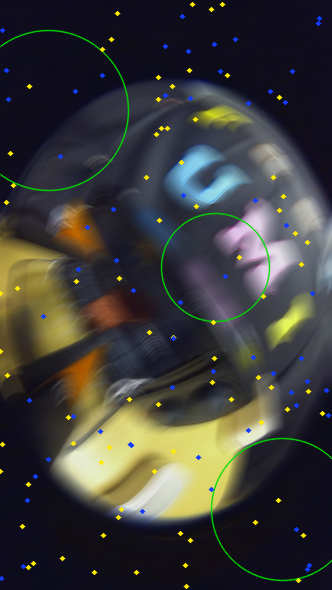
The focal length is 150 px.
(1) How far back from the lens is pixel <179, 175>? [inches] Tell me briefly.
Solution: 21.1in.
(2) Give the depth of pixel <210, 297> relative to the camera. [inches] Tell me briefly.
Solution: I'd say 4.8in.
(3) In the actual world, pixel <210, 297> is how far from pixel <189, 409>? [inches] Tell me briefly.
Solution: Close to 4.4in.
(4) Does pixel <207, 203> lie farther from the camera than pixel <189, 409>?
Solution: yes
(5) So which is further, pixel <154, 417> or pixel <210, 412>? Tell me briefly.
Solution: Pixel <154, 417> is further away.
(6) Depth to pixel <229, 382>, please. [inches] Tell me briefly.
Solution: Around 3.8in.
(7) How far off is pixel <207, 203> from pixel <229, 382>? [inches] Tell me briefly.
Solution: I get 26.7in.
